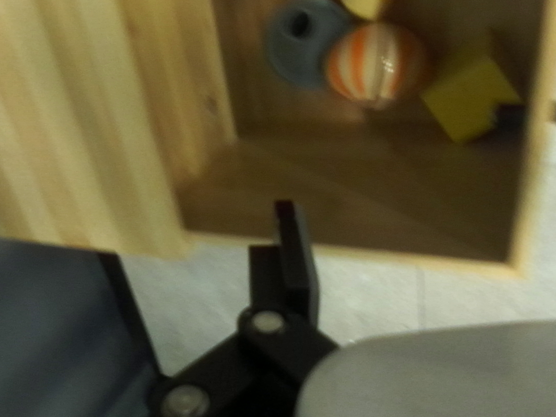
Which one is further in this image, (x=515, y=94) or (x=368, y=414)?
(x=515, y=94)

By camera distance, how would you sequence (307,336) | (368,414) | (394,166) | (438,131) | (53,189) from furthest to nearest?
(438,131)
(394,166)
(53,189)
(307,336)
(368,414)

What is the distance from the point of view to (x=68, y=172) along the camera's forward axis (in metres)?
0.26

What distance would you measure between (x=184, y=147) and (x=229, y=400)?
22.0 centimetres

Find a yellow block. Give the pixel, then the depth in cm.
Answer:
[469,91], 29.4 cm

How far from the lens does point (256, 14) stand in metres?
0.34

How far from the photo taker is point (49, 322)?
0.61 m

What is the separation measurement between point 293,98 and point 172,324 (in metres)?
0.31

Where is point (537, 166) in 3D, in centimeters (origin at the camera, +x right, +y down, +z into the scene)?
(9.0, -1.5, 19.1)

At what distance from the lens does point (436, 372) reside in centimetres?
7.6

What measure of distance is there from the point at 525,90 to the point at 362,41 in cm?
9.1

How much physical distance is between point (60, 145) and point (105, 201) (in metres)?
0.03

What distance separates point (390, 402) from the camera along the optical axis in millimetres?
72

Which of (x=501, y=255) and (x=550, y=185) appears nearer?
(x=501, y=255)

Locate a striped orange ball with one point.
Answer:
[367,64]

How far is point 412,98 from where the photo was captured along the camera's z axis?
33.5 centimetres

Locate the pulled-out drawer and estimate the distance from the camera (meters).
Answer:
(423, 254), 0.229 meters

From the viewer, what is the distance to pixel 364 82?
0.31 meters

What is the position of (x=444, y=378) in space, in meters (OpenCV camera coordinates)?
(0.023, 0.024, 0.075)

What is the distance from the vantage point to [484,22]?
302 mm
